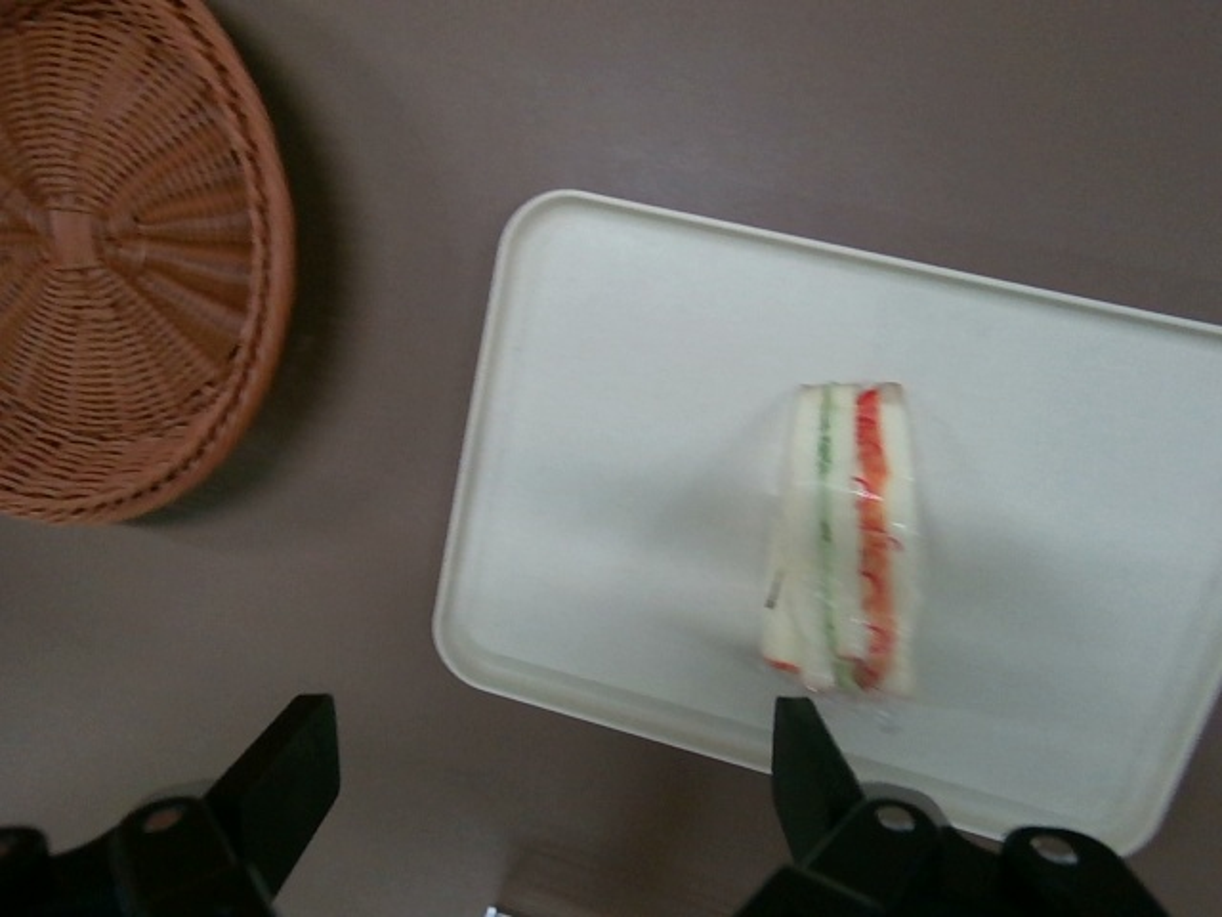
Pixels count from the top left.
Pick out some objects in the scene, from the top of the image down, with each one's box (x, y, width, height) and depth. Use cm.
brown wicker basket: [0, 0, 294, 522], 38.7 cm
white tray: [435, 191, 787, 661], 36.9 cm
wrapped sandwich: [762, 384, 156, 311], 28.9 cm

